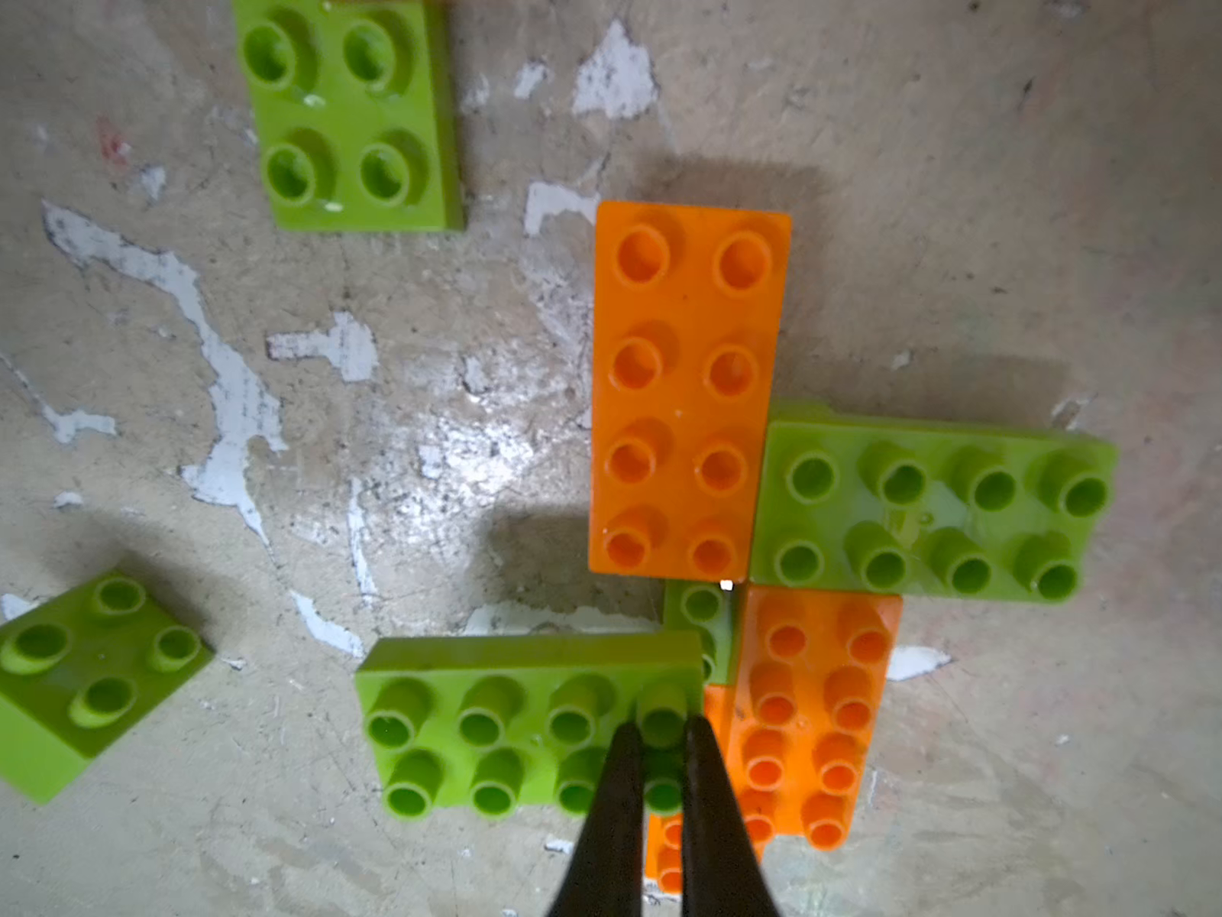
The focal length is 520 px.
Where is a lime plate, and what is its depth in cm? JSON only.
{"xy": [528, 724], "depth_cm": 9.7}
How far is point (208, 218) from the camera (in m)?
0.10
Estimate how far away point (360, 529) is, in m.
0.12
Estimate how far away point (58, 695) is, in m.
0.11
